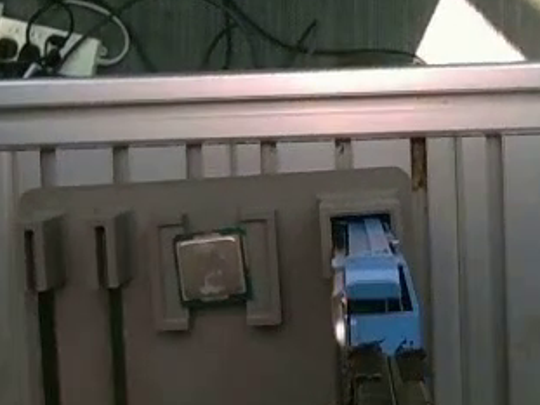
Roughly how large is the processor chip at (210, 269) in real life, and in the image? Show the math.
Physical span ≈ 3.6 cm
Edge pixels: (206, 232), (215, 303)
Apparent span = √((215 − 206)² + (303 − 232)²) = 72 px
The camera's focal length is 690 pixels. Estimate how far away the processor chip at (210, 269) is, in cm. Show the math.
Distance = focal length × physical span / apparent span = 690 × 3.6 / 72 = 34.5 cm
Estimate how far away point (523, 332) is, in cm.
36.1
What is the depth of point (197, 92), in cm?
36.6
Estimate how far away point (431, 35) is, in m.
1.194
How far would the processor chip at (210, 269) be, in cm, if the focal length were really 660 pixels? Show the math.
Distance = focal length × physical span / apparent span = 660 × 3.6 / 72 = 33.0 cm
